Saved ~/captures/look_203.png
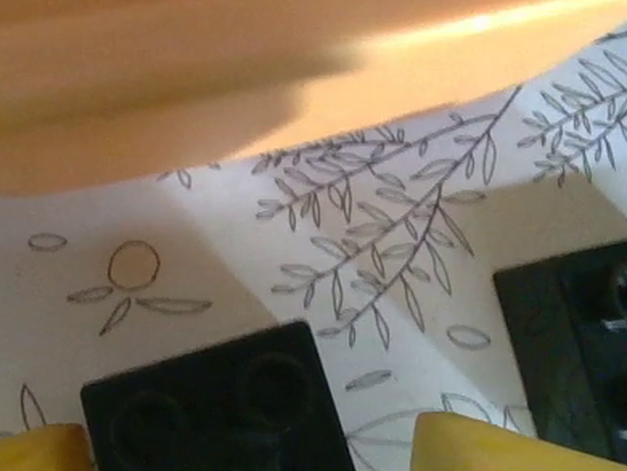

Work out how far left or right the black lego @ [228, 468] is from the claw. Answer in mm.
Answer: left by 3 millimeters
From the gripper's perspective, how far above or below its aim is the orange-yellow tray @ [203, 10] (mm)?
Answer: up by 66 millimeters
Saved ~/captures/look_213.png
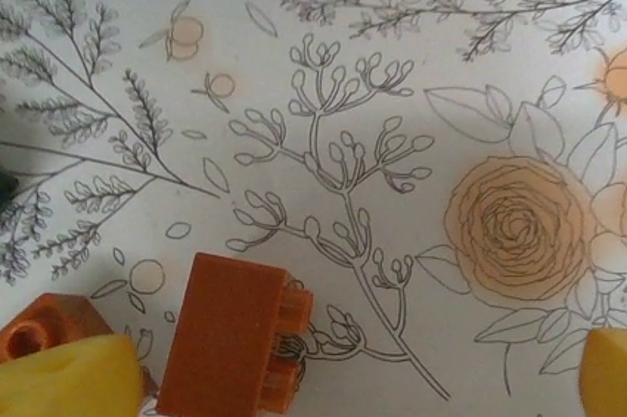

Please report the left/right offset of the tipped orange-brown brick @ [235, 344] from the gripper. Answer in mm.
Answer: left by 24 millimeters
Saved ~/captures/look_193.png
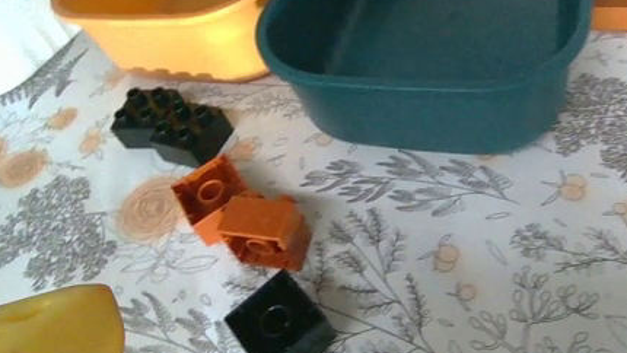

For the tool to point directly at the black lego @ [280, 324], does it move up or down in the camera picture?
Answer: down
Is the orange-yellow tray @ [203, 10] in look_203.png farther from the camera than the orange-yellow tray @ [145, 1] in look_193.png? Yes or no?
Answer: no
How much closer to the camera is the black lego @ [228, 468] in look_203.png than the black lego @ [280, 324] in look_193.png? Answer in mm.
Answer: 148 millimeters
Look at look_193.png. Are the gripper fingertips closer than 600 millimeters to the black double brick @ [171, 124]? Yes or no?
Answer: yes
